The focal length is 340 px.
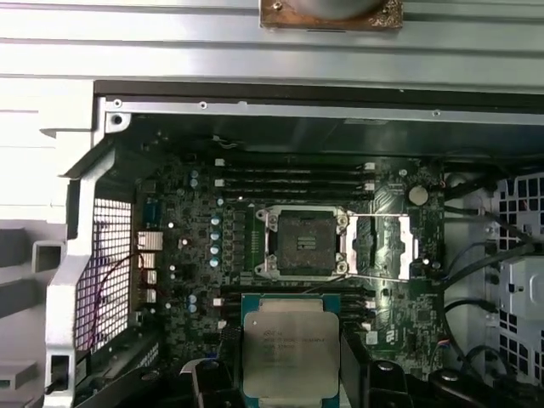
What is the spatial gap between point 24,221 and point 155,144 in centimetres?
19.5

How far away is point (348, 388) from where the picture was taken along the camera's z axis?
12.9 centimetres

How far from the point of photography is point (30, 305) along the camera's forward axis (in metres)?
0.345

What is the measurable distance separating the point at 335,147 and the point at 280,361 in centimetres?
21.0

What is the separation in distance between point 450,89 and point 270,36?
0.687 feet

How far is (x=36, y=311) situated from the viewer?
348 mm

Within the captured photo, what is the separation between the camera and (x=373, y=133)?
9.58 inches

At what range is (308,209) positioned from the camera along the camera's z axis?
342 millimetres

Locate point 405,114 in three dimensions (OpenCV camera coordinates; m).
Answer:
(0.080, -0.056, 0.201)

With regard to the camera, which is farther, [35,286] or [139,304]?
[35,286]

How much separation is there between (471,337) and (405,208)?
15.7 centimetres

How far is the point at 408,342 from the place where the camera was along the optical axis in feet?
1.119

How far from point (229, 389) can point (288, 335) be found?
0.196 feet

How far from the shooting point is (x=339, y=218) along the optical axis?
0.339 meters

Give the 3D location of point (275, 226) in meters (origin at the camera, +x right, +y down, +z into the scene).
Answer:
(0.006, 0.019, 0.341)

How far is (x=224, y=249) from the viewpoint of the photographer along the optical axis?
34.0 cm

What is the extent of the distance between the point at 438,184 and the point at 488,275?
11.4 centimetres

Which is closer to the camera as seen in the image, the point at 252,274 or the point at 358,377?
the point at 358,377

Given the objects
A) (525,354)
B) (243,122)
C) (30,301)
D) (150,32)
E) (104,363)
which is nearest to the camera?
(243,122)

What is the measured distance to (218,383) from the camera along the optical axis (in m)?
0.099

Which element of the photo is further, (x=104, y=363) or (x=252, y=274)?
(x=252, y=274)

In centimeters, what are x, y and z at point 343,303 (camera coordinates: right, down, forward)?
(7.4, 9.5, 33.7)

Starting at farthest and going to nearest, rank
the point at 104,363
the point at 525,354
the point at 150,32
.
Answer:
the point at 150,32, the point at 525,354, the point at 104,363
